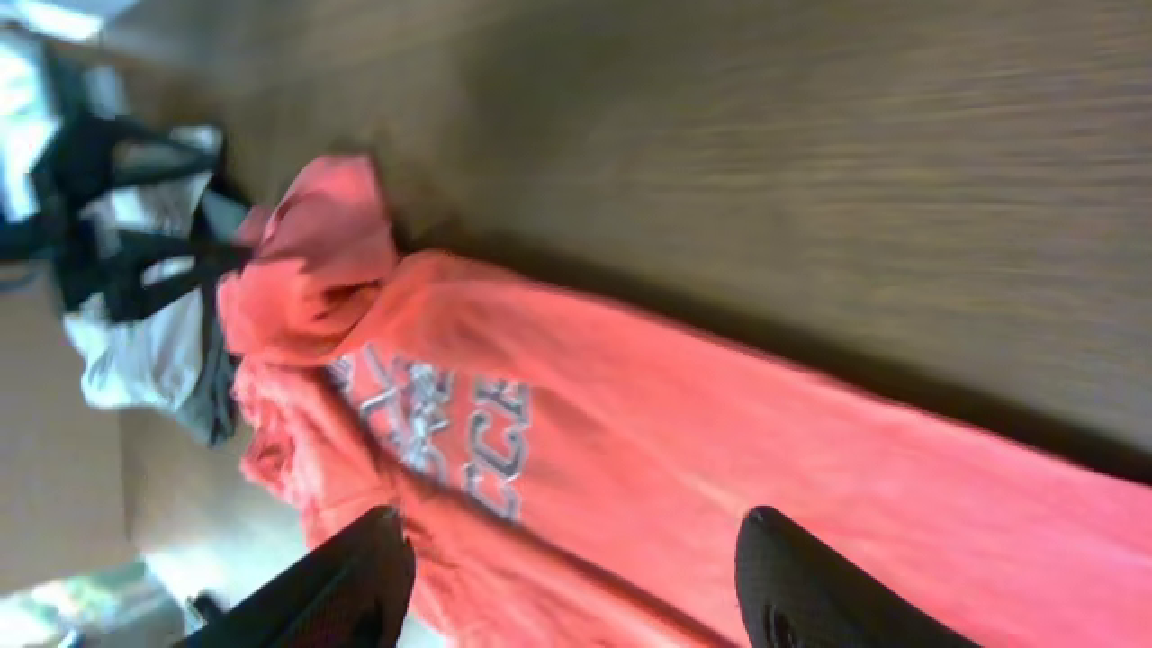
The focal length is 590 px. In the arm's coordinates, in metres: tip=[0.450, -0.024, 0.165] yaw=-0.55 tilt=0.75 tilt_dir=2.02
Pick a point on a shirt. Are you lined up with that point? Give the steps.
Shirt: at (722, 486)
Where the gripper would land if it went straight down: (831, 402)
Error right in the picture: about -0.044 m
Error up in the picture: about -0.042 m
Picture right, in the arm's axes = (cos(yaw), sin(yaw)) = (cos(-0.55), sin(-0.55)) = (0.853, -0.523)
Picture up, in the arm's axes = (-sin(yaw), cos(yaw)) = (0.523, 0.853)
Move = error right * picture right + error up * picture up = -0.044 * (0.853, -0.523) + (-0.042) * (0.523, 0.853) = (-0.059, -0.013) m
Target = tip + move = (0.450, -0.024) + (-0.059, -0.013) = (0.391, -0.037) m
Distance to move = sqrt((-0.059)^2 + (-0.013)^2) = 0.060 m
Lined up (within 0.02 m)? 0.060 >= 0.02, so no
